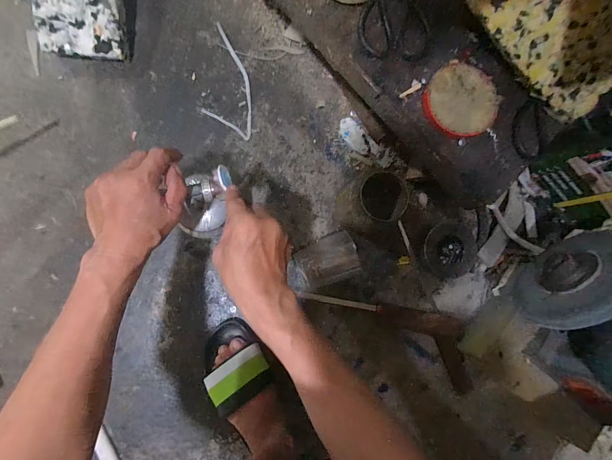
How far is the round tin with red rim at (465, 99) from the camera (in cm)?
42.0
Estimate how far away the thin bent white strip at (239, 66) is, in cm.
57.2
